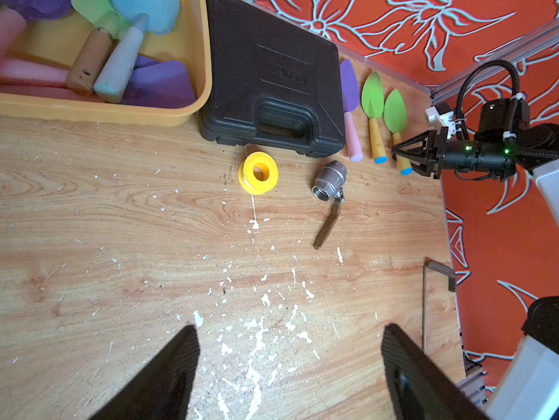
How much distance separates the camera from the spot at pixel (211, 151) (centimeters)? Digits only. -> 34.9
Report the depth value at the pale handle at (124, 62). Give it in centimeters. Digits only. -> 27.9
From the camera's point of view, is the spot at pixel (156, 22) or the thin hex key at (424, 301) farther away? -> thin hex key at (424, 301)
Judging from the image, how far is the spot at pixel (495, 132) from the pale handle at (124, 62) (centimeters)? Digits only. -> 60.0
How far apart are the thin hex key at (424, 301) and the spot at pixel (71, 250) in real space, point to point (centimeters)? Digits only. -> 63.5
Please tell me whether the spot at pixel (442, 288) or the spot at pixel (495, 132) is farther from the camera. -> spot at pixel (442, 288)
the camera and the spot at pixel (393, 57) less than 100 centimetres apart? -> Yes
